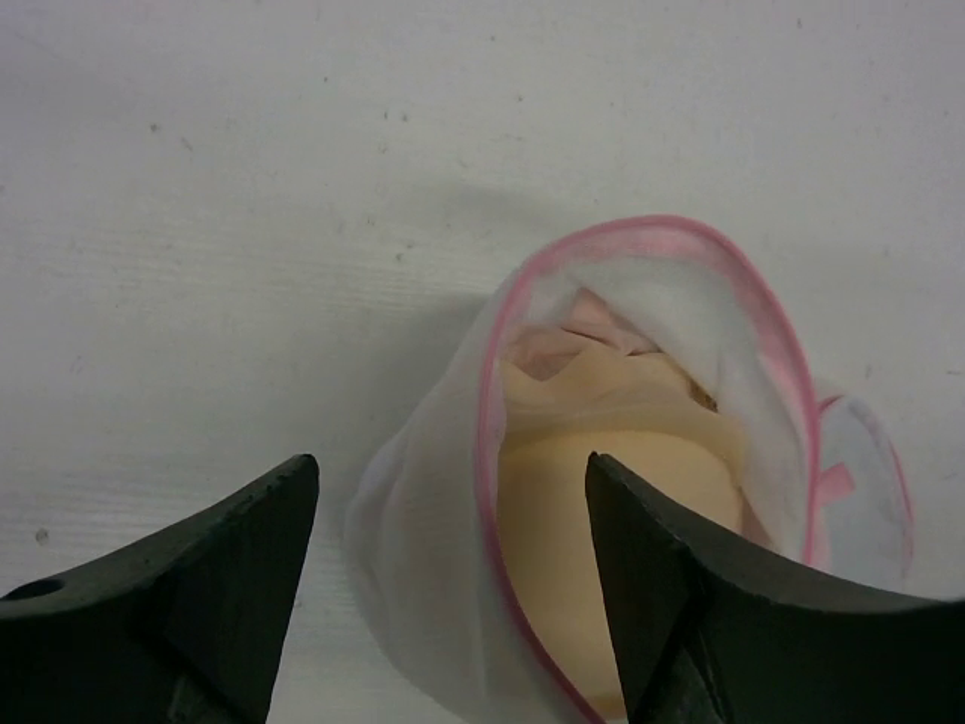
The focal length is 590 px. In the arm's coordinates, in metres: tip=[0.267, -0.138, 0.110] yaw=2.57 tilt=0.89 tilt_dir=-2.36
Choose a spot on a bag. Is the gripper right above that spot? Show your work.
Bag: at (695, 275)
Where the gripper would land: (459, 463)
Offset right in the picture: about 0.077 m
Offset up in the picture: about 0.054 m
Picture right, in the arm's axes = (cos(yaw), sin(yaw)) = (cos(2.57), sin(2.57)) = (-0.841, 0.541)
Picture up, in the arm's axes = (-sin(yaw), cos(yaw)) = (-0.541, -0.841)
Move = offset right * picture right + offset up * picture up = 0.077 * (-0.841, 0.541) + 0.054 * (-0.541, -0.841) = (-0.094, -0.004) m
New position = tip + move = (0.267, -0.138) + (-0.094, -0.004) = (0.173, -0.142) m
Length of the move = sqrt((-0.094)^2 + (-0.004)^2) = 0.094 m
Lined up (within 0.02 m)? 0.094 >= 0.02, so no
